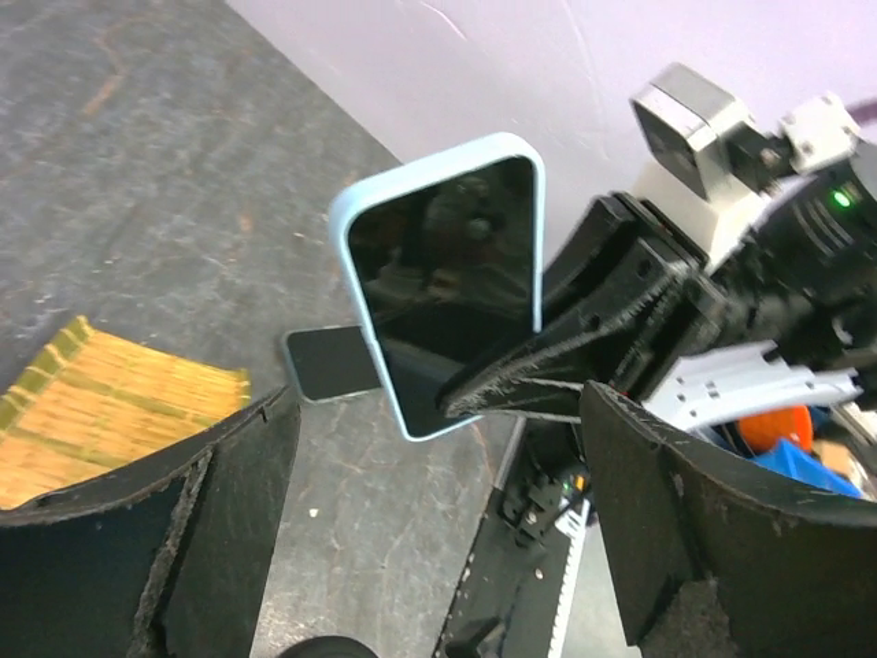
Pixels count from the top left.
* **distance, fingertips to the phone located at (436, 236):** 0.063 m.
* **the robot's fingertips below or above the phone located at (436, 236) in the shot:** Below.
